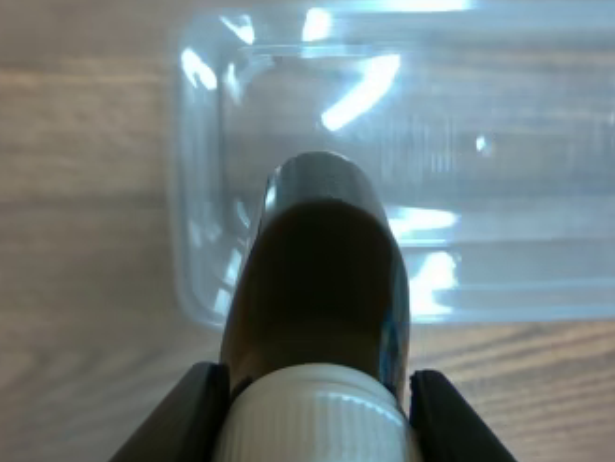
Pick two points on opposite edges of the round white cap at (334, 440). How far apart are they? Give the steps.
True size: about 2.5 cm
Opposite edges: (217, 440), (414, 440)
Size in the image = 414 - 217 = 197 px
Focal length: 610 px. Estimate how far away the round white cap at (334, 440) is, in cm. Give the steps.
Distance = focal length * true size / size in the image = 610 * 2.5 / 197 = 7.7 cm
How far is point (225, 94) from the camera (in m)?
0.335
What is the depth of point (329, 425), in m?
0.074
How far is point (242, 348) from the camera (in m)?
0.097
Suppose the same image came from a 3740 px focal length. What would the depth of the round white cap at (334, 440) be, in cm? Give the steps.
Distance = focal length * true size / size in the image = 3740 * 2.5 / 197 = 47.5 cm
